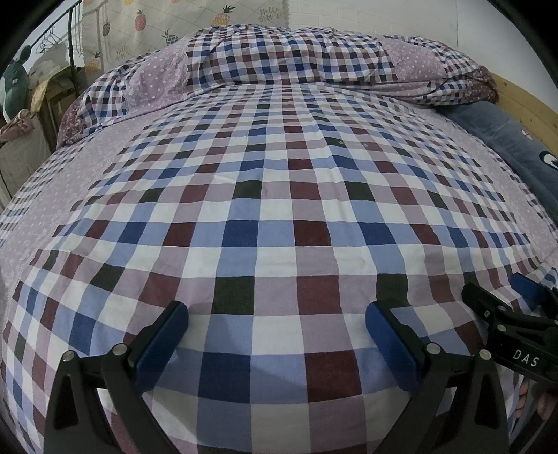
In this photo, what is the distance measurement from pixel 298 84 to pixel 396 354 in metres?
0.627

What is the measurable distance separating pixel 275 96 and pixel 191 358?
1.483 feet

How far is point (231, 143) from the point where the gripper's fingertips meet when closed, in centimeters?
16.8

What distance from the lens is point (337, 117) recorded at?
270mm

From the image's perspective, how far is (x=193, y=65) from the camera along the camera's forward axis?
1.349ft

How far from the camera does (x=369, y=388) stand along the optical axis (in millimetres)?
81

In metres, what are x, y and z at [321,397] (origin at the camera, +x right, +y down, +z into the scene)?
(0.022, 0.074, 0.080)

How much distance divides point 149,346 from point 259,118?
0.289 m

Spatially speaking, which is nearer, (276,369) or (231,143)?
(276,369)

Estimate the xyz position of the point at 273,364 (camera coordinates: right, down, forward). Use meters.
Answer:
(-0.001, 0.060, 0.092)

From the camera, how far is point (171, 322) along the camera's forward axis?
0.085 meters

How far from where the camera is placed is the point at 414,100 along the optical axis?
511 mm

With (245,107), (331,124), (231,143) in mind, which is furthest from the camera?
(245,107)

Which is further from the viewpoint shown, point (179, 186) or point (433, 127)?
point (433, 127)

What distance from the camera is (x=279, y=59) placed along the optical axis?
448mm

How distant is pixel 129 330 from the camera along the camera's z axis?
0.097m

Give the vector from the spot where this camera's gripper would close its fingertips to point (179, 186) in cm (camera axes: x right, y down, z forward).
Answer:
(-8.3, -8.2, 3.8)

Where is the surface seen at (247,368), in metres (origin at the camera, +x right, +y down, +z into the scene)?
(-0.013, 0.062, 0.090)

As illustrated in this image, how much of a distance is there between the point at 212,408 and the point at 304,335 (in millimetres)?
60

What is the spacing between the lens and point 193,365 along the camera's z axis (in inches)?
3.53

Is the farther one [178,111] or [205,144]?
[178,111]

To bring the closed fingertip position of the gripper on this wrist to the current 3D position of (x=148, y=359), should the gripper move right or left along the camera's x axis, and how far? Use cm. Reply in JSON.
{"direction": "left", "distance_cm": 4.8}

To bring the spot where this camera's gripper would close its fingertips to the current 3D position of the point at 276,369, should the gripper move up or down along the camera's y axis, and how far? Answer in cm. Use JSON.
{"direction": "down", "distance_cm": 2.7}

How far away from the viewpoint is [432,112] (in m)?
0.486

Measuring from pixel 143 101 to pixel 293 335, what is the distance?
697 mm

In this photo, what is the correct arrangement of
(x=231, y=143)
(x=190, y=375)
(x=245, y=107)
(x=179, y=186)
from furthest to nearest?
(x=245, y=107) → (x=231, y=143) → (x=179, y=186) → (x=190, y=375)

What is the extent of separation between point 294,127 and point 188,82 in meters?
0.456
